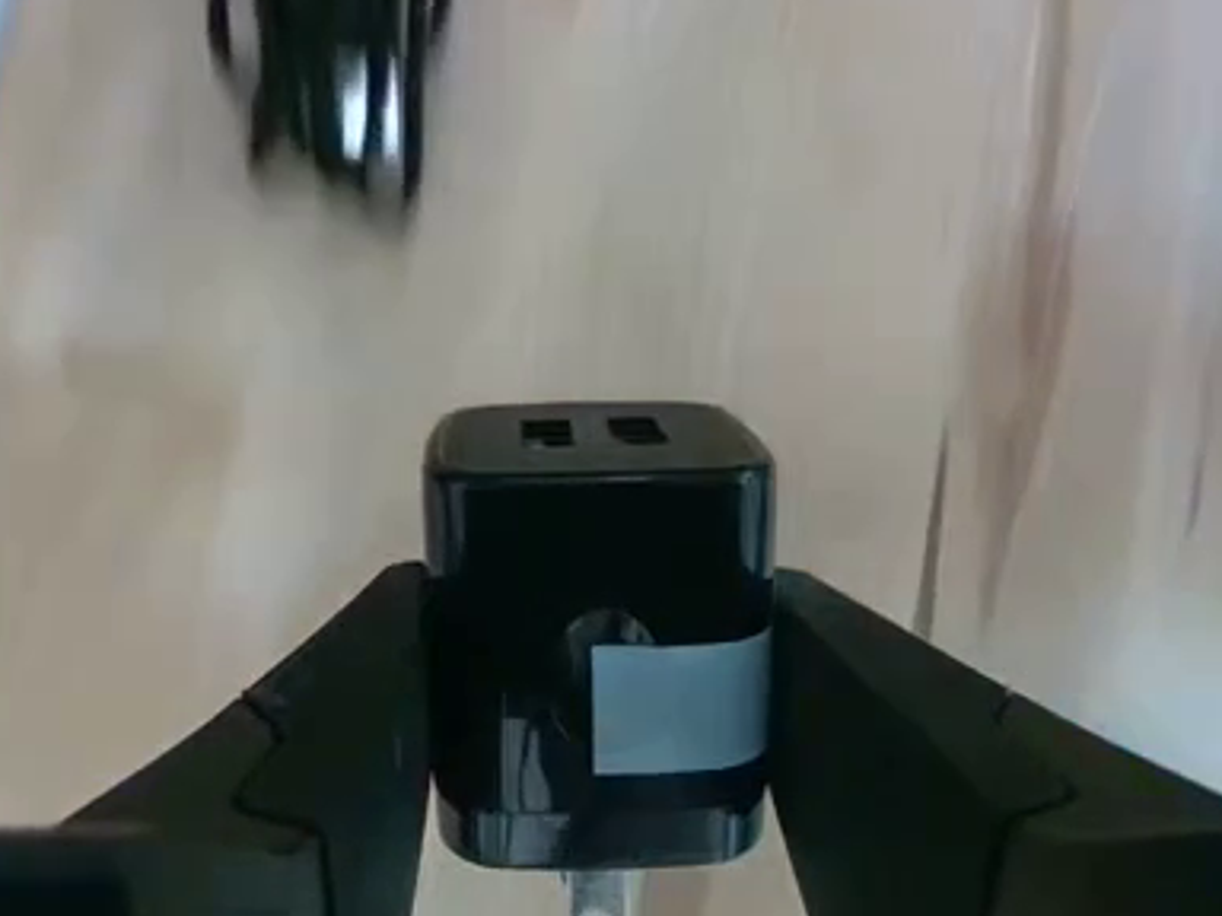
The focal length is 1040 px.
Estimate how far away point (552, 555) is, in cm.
9.1
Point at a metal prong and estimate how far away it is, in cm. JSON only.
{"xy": [593, 885], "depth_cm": 10.2}
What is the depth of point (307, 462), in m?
0.18
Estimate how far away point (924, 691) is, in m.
0.08
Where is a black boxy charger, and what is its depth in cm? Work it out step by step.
Position in the image: (599, 500)
Edges: (598, 405), (598, 869)
Span in the image = 869 − 405 = 464 px
True span ≈ 4.4 cm
Distance from the camera = focal length × true span ÷ span in the image = 1040 × 4.4 ÷ 464 = 9.9 cm
